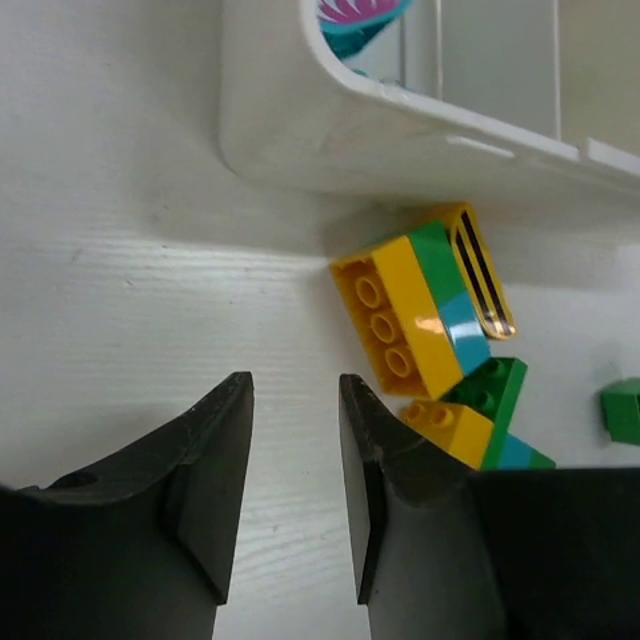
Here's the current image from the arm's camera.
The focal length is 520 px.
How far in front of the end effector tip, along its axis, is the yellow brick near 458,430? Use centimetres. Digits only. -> 1.9
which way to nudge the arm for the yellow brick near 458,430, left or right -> right
